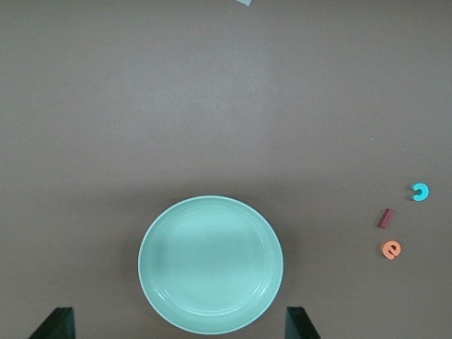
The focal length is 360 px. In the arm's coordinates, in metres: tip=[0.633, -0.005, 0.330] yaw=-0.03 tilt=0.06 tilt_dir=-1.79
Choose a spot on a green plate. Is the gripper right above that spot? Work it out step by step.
Green plate: pixel (212, 253)
Spot straight below the gripper: (199, 188)
Offset right in the picture: about 0.017 m
Offset up in the picture: about -0.093 m
Picture right, in the arm's axes = (cos(yaw), sin(yaw)) = (cos(-0.03), sin(-0.03)) = (1.000, -0.030)
Picture up, in the arm's axes = (-sin(yaw), cos(yaw)) = (0.030, 1.000)
Move = offset right * picture right + offset up * picture up = 0.017 * (1.000, -0.030) + (-0.093) * (0.030, 1.000) = (0.014, -0.094) m
New position = tip + move = (0.633, -0.005) + (0.014, -0.094) = (0.647, -0.099) m
Distance to move = sqrt(0.014^2 + (-0.094)^2) = 0.095 m
Lined up (within 0.02 m)? 0.095 >= 0.02, so no
